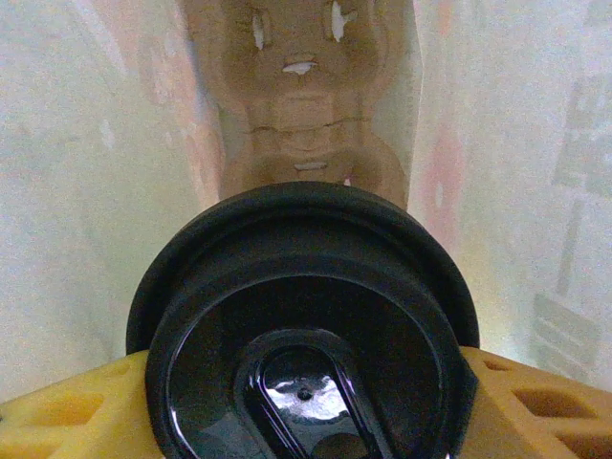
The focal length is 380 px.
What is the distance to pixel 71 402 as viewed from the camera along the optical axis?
7.1 cm

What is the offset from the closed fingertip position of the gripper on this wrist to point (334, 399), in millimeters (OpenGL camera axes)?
(6, -1, 12)

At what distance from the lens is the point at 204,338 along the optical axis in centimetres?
7.5

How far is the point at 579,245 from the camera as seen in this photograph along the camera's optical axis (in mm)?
224

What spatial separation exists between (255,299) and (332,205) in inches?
1.06

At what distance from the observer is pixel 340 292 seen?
2.92 inches

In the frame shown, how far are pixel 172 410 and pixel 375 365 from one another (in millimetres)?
43

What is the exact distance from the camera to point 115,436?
0.066 meters

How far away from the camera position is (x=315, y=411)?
0.267 feet

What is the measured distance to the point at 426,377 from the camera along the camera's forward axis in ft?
0.255

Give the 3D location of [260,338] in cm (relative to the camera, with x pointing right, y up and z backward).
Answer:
(-0.8, -2.2, -7.6)

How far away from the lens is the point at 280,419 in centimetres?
8.2

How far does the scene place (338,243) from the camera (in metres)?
0.075

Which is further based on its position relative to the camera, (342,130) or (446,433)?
(342,130)

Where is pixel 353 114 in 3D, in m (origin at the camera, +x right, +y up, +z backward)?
(0.033, 0.075, -0.243)

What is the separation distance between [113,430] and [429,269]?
0.241ft

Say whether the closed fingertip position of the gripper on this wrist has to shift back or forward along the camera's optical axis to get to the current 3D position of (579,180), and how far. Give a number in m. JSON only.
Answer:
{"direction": "forward", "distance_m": 0.119}

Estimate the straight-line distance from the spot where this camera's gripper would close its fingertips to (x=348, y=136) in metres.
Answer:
0.186

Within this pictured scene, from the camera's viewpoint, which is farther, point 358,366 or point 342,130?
point 342,130

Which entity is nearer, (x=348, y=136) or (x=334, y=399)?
(x=334, y=399)

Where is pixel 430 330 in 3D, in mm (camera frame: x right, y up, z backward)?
(25, -20, -74)

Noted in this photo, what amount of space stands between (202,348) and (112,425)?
0.064ft

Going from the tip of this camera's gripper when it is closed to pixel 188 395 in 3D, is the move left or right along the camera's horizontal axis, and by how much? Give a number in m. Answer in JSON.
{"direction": "left", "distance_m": 0.025}

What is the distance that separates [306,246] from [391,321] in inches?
0.92

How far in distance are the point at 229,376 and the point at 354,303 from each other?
3.0 cm
